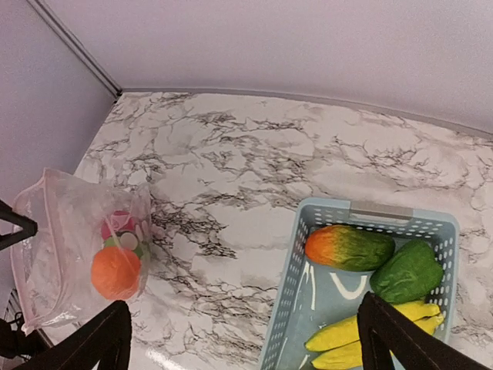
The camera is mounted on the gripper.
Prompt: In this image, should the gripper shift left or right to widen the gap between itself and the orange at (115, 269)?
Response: Right.

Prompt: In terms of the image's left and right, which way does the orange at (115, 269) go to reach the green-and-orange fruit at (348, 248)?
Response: Right.

